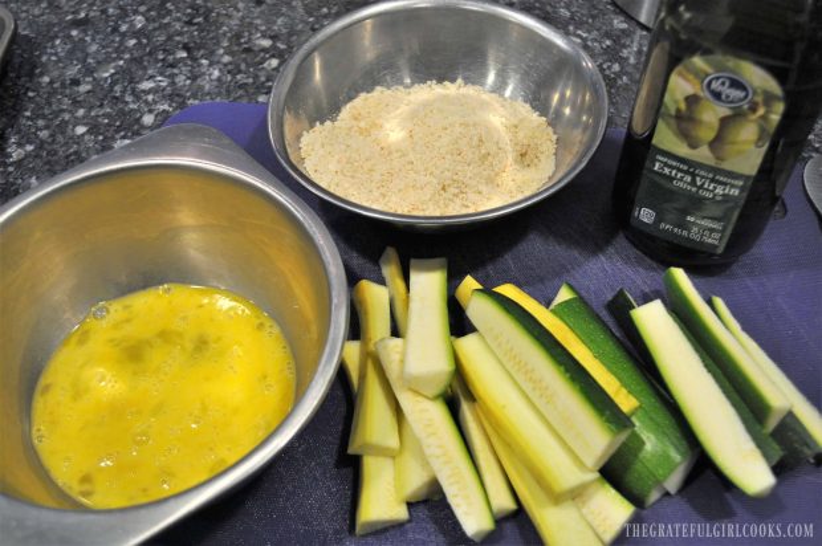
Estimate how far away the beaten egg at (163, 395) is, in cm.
47.8
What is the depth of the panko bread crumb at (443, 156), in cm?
58.0
